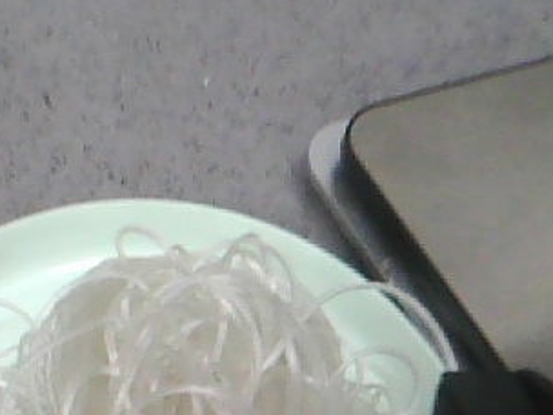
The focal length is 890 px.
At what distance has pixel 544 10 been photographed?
1.406 ft

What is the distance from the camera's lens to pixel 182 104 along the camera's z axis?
0.351m

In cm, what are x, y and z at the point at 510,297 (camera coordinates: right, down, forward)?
(6.8, 2.6, 27.0)

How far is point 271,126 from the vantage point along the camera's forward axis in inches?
13.79

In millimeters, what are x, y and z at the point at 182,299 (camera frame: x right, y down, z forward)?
(-21, 21, 200)

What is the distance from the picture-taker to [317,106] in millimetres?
362

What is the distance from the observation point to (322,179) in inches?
12.66

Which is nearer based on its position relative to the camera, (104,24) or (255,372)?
(255,372)

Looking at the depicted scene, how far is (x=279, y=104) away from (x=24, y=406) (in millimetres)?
190

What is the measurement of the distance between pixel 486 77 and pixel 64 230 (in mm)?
162

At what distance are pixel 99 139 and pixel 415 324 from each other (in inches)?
5.35

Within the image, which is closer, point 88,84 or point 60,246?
point 60,246

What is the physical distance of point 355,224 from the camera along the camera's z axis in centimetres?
30.1

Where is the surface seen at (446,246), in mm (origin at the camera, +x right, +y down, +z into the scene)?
(51, 12, 278)

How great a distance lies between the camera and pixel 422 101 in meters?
0.317

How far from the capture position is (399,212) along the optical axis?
11.14 inches

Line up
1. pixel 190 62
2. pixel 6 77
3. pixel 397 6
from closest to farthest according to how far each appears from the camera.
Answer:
pixel 6 77, pixel 190 62, pixel 397 6

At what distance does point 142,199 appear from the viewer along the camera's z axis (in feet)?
1.033

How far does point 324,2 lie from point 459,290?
7.25 inches

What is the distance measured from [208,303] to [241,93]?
17.3cm

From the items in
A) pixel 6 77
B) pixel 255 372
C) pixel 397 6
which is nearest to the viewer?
pixel 255 372

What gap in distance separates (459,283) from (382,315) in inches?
0.98

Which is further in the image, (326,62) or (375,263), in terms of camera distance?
(326,62)
